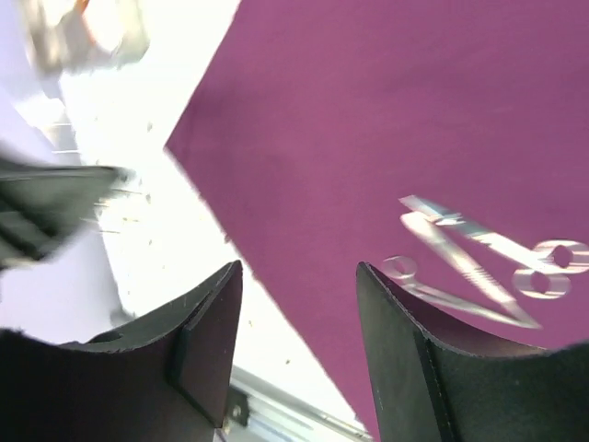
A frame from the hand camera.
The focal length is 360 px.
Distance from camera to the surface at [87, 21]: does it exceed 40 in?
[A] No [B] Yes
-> A
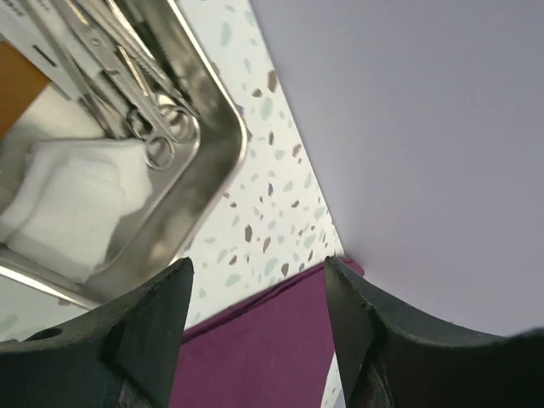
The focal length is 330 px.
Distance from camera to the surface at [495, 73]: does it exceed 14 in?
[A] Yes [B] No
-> B
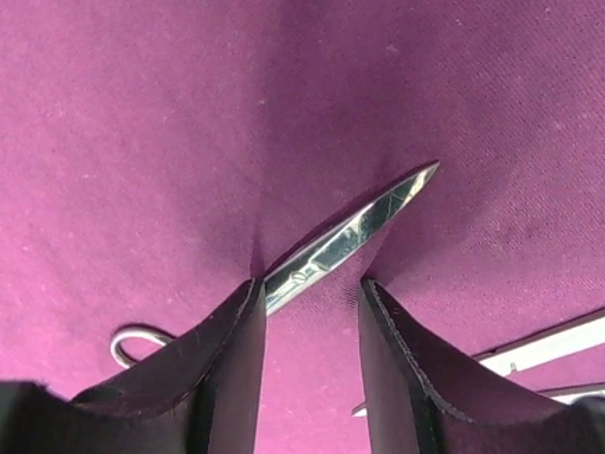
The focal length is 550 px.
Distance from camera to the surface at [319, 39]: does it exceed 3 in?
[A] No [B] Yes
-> B
